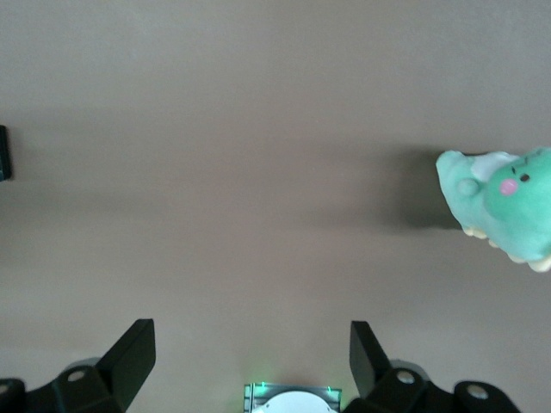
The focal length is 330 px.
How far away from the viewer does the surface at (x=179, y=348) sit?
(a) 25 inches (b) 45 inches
a
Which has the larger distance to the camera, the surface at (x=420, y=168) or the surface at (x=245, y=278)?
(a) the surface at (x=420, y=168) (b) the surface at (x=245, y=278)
b
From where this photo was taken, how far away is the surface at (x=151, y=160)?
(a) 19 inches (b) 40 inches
a
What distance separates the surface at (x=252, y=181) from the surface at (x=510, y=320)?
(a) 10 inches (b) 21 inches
b
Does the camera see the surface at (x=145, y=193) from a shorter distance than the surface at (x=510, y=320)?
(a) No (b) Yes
b
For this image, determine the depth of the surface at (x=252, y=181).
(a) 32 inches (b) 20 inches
b
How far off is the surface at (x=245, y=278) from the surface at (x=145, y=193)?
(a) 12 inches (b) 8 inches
b
